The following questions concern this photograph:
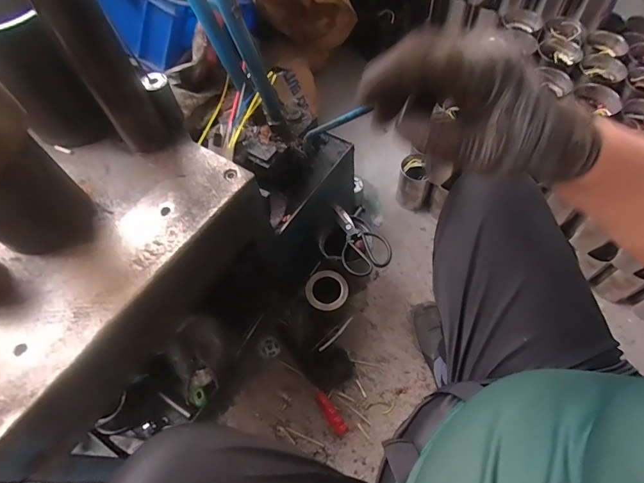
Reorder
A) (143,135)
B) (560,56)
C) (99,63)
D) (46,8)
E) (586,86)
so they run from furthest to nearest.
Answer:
(560,56), (586,86), (143,135), (99,63), (46,8)

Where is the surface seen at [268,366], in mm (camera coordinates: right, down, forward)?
(-112, 270, 855)

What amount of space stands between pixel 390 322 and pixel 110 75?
71.2cm

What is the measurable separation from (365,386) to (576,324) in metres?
0.492

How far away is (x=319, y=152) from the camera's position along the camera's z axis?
86.5cm

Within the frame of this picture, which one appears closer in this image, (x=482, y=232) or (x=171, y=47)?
(x=482, y=232)

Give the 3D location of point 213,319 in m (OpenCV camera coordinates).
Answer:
(-0.218, 0.160, 0.828)

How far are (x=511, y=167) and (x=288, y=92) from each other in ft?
3.279

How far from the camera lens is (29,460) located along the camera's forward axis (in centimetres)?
47.5

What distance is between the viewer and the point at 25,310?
51.0cm

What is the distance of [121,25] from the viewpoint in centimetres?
78.4

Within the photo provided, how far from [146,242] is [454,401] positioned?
43.6 cm

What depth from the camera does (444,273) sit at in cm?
53.9

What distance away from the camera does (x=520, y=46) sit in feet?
2.775

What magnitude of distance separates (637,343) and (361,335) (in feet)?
2.107

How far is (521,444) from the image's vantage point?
10.92 inches

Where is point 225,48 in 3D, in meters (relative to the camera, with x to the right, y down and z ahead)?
(-0.153, -0.312, 0.650)

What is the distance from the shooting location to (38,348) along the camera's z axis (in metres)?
0.480

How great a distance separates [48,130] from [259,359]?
1.810 feet

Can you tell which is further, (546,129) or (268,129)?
(268,129)

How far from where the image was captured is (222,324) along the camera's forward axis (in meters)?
0.840

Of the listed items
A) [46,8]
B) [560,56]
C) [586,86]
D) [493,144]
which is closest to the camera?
[493,144]

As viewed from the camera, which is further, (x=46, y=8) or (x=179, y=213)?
(x=179, y=213)
